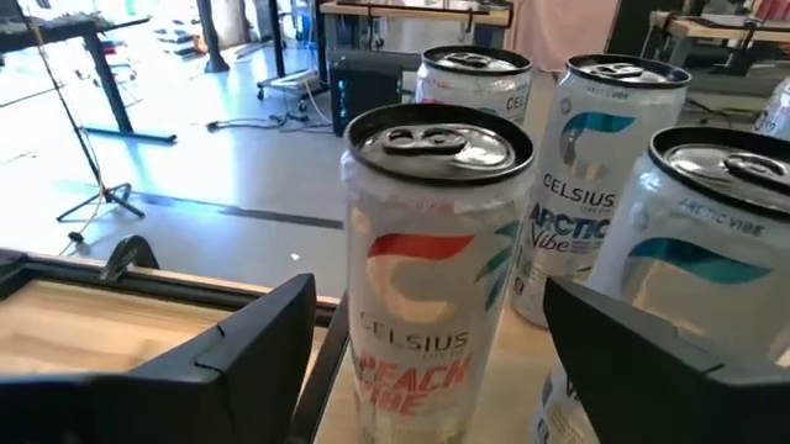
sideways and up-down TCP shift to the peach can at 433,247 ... left by 0.2 cm, up by 1.0 cm
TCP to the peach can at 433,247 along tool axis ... 0.6 cm
